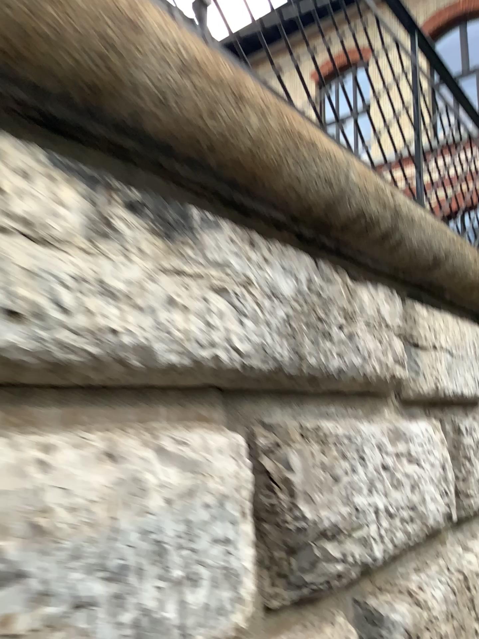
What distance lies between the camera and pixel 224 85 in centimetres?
90

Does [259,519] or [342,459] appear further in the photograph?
[342,459]

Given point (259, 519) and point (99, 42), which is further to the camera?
point (259, 519)

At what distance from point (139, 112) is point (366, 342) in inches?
34.4

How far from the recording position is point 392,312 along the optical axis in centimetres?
161

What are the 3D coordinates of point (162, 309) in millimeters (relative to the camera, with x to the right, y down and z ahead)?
(-123, -5, 856)

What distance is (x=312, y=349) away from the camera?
122 cm

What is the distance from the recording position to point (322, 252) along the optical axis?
145cm

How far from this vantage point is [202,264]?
3.12 ft

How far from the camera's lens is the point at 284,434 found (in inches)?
46.0

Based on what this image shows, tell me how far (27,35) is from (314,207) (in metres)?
0.72

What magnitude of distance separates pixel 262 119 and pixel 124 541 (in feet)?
2.46

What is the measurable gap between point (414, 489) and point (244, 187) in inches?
38.8

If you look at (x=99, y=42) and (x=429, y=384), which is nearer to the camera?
(x=99, y=42)

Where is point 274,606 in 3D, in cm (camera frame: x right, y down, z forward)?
(7, 59, 107)

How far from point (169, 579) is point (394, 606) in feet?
2.60

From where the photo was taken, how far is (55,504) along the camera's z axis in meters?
0.66

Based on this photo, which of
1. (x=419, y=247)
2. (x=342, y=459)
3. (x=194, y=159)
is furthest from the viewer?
(x=419, y=247)

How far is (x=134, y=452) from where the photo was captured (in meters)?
0.78

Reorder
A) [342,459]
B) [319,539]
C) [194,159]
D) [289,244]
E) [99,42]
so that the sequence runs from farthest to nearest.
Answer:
[289,244] → [342,459] → [319,539] → [194,159] → [99,42]

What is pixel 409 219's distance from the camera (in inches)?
60.2

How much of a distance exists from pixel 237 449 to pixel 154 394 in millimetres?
183

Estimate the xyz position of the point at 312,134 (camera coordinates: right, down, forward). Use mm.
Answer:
(154, -372, 1111)
